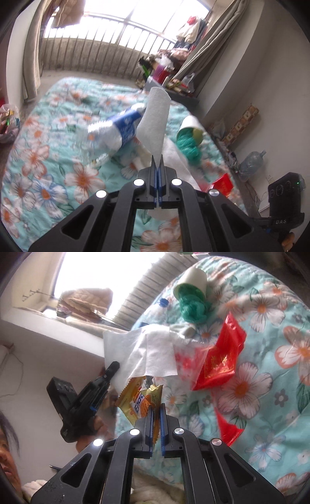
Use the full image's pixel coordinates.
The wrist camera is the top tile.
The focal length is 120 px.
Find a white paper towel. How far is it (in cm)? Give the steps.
Pixel: (155, 118)
Edge pixels: (139, 123), (165, 128)
Size in the image = sqrt((165 - 139)**2 + (128 - 123)**2) = 26 px
Actual size ~ 3.1 cm
Depth = focal length * actual size / size in the image = 120 * 3.1 / 26 = 14.3 cm
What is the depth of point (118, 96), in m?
0.36
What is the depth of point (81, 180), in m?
0.15
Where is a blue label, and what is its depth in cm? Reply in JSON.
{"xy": [126, 123], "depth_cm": 20.7}
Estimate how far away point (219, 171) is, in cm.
30.1
